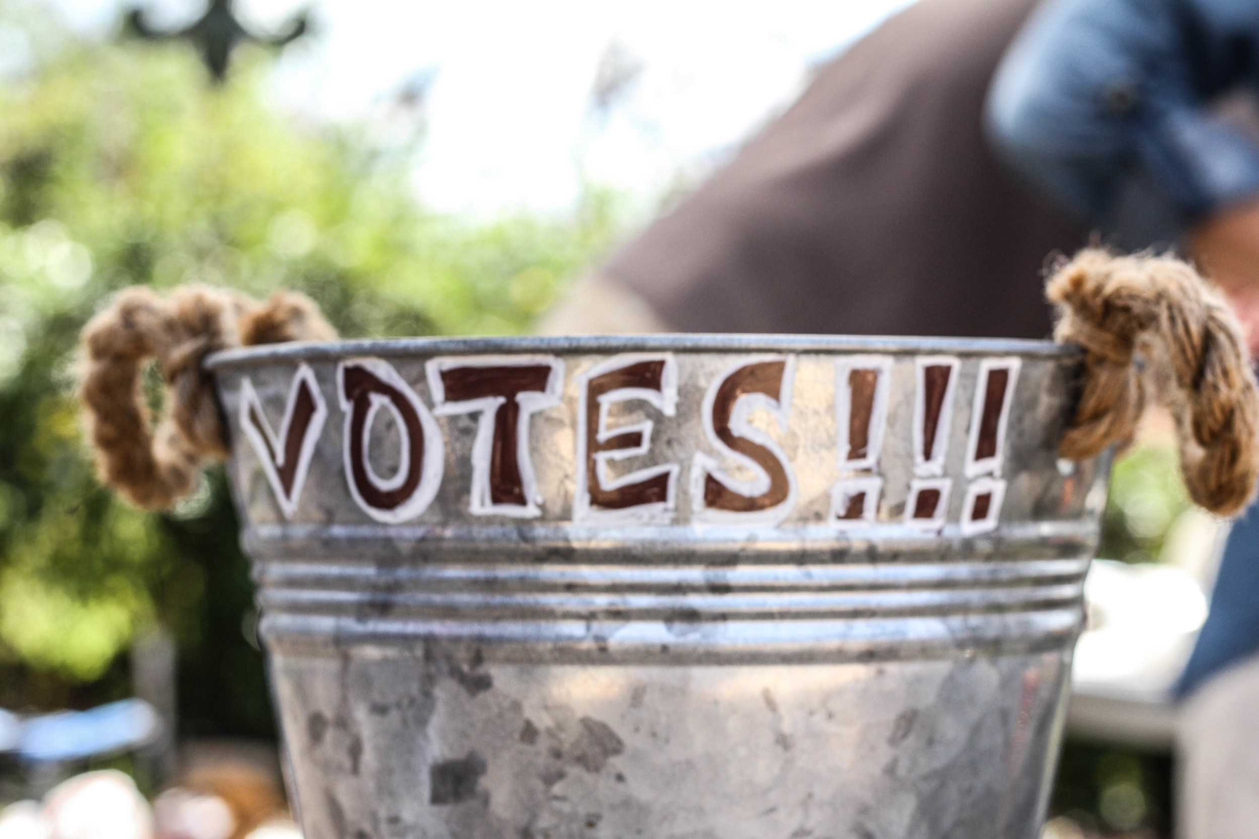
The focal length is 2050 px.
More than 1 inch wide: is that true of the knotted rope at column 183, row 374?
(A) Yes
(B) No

A

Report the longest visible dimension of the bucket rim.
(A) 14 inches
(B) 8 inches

B

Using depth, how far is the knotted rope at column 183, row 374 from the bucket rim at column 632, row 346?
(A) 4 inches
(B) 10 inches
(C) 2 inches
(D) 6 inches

D

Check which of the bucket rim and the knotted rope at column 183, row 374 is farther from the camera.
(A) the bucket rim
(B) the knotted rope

B

